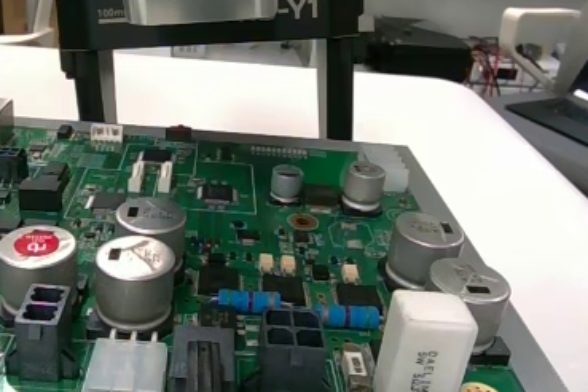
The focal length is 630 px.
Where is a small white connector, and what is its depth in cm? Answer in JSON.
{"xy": [128, 384], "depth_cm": 11.8}
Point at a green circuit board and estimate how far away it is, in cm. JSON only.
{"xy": [333, 239], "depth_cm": 18.9}
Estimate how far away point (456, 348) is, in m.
0.116
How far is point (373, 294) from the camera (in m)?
0.162
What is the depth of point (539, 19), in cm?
164.7
